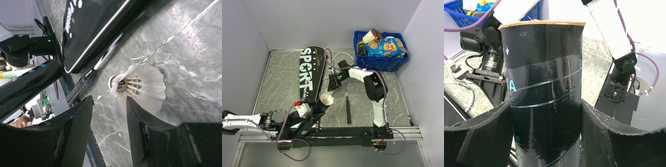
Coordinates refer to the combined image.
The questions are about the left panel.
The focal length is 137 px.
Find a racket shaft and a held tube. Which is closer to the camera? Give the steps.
Racket shaft: at (100, 62), depth ≈ 23.1 cm
Held tube: at (31, 83), depth ≈ 35.9 cm
Comparison: 23.1 < 35.9
Closer to the camera: racket shaft
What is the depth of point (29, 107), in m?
1.028
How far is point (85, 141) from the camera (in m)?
0.114
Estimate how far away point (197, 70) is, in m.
0.125
